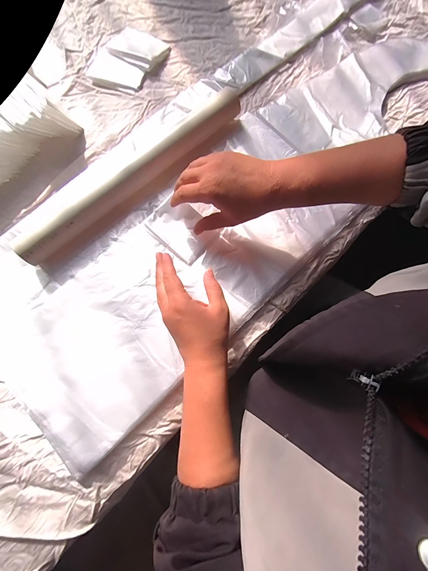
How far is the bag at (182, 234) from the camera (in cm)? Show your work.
Edge pixels: (161, 203), (206, 249)
Real span ≈ 9.0 cm
Apparent span = √((206 − 161)² + (249 − 203)²) = 64 px
Focal length ≈ 260 px
Depth = focal length × real span / apparent span = 260 × 9.0 / 64 = 36.6 cm
